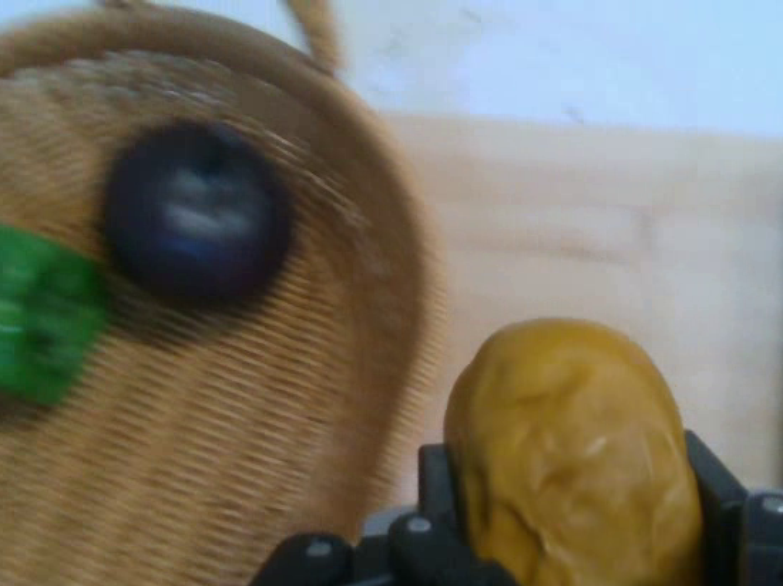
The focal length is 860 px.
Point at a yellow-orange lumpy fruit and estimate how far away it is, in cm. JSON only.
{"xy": [571, 461], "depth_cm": 14.9}
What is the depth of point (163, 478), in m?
0.36
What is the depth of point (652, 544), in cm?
14.7
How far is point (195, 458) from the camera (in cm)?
36.6
